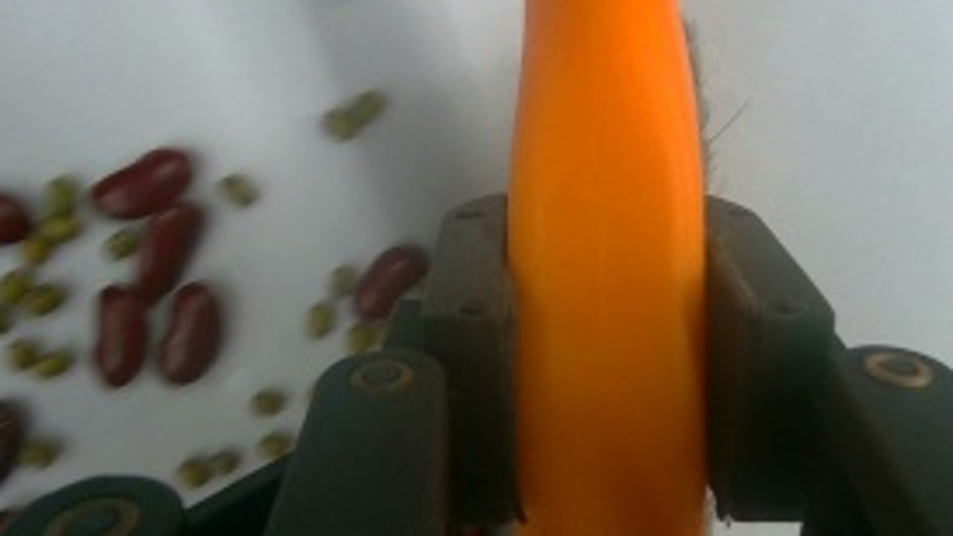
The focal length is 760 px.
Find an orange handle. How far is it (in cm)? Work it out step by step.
Location: (606, 161)
Edge pixels: (513, 268), (700, 266)
Size in pixels = √((700 - 513)² + (268 - 266)²) = 187 px
Actual size ≈ 2.0 cm
Depth = focal length · actual size / size in pixels = 760 · 2.0 / 187 = 8.1 cm
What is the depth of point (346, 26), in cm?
12.3
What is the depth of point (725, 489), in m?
0.079
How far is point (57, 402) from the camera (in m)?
0.114
